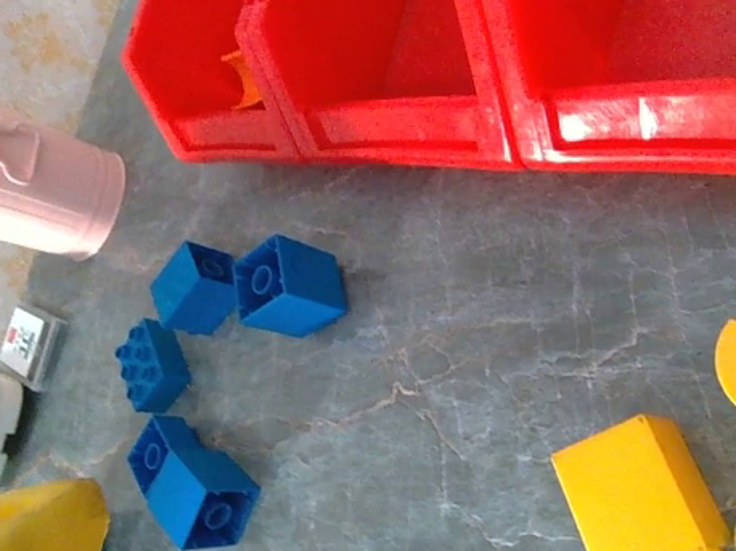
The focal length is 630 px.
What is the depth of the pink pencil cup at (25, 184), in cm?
44.5
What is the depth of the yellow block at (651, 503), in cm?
18.7
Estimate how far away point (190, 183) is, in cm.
42.1
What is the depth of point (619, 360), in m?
0.218
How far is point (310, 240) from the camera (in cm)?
33.1
